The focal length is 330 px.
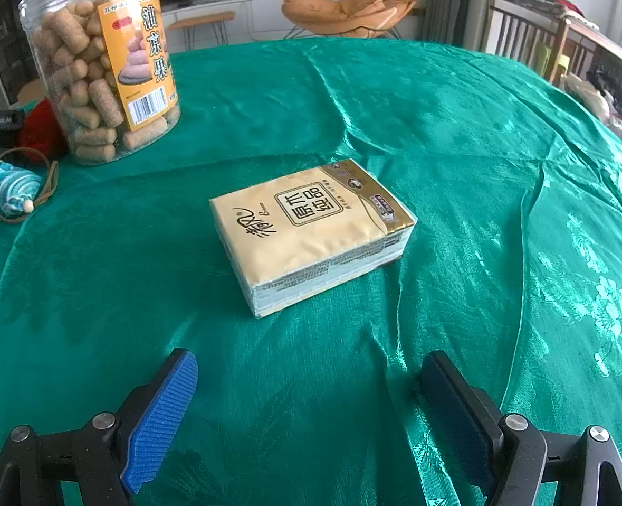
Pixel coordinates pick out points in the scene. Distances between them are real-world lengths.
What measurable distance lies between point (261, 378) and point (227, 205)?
0.223ft

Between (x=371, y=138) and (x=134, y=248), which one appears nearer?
(x=134, y=248)

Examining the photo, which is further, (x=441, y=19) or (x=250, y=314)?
(x=441, y=19)

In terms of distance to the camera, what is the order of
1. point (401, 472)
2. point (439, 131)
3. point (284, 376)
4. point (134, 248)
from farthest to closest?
point (439, 131)
point (134, 248)
point (284, 376)
point (401, 472)

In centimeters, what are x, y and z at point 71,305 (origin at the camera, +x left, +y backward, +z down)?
(11.2, -12.2, 2.3)

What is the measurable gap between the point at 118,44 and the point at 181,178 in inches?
4.03

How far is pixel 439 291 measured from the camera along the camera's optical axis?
0.421 feet

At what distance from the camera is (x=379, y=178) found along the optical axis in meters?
0.176

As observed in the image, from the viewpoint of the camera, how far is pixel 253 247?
11.2 centimetres

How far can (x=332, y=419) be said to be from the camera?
96 millimetres

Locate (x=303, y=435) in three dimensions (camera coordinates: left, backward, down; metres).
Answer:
(0.002, -0.093, 0.058)

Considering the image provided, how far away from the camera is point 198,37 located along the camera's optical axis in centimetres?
198.4

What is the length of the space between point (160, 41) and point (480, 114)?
26.8cm

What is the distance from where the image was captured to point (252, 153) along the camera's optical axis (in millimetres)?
192

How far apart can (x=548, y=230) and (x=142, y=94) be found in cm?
26.9

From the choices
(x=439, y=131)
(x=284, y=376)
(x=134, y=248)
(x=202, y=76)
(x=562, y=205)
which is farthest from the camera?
(x=202, y=76)

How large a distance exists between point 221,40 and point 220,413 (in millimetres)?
2642

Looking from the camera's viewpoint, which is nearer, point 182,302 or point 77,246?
point 182,302

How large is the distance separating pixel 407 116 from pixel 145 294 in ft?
0.712

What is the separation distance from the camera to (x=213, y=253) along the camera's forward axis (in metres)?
0.141

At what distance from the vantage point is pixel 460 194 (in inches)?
6.71

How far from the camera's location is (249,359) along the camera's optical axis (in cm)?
11.0

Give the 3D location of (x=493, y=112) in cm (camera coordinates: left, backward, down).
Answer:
(-17.3, -25.5, -13.5)
